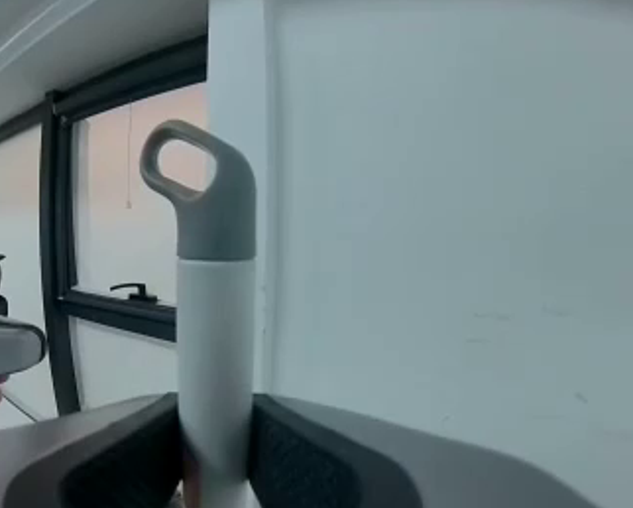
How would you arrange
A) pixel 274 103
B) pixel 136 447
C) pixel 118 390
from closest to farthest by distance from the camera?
pixel 136 447 → pixel 274 103 → pixel 118 390

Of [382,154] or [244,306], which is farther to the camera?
[382,154]

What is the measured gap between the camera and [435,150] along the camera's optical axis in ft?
1.452

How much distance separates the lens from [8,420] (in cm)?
96.3

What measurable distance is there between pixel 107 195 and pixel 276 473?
1135 millimetres

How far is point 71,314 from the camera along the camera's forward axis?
2.976 feet

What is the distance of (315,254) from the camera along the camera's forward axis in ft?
1.583

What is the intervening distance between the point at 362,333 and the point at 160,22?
0.922 metres

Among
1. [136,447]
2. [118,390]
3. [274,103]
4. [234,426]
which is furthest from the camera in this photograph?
[118,390]

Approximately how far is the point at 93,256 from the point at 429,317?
1124mm

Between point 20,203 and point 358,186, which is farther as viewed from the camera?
point 20,203

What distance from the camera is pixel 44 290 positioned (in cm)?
87.0

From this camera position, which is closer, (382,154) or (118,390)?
(382,154)

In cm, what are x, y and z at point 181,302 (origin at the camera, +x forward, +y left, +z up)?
(7.7, 3.7, -1.4)

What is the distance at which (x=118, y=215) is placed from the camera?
886mm

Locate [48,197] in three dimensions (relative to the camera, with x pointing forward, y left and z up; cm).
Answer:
(83.5, 103.0, 22.8)

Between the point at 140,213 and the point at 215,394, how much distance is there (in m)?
0.983

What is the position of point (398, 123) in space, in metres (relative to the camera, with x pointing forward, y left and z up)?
(0.447, -0.131, 0.194)

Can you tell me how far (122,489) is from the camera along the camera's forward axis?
0.181ft

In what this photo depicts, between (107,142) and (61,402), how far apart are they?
1.173 m

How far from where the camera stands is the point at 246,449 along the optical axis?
8.9 cm

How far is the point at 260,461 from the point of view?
87mm

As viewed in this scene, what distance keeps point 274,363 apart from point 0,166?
6.103 feet
